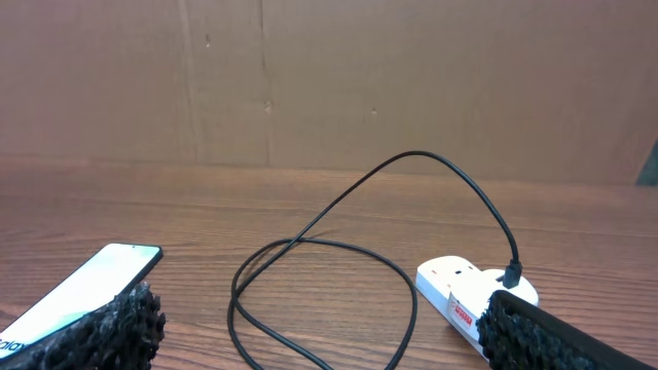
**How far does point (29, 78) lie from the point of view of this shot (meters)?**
0.634 m

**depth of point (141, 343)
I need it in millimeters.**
85 mm

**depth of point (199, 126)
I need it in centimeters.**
63.6 cm

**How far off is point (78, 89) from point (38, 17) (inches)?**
5.0 in

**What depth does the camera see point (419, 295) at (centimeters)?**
34.8 cm

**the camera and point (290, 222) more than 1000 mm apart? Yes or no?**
no

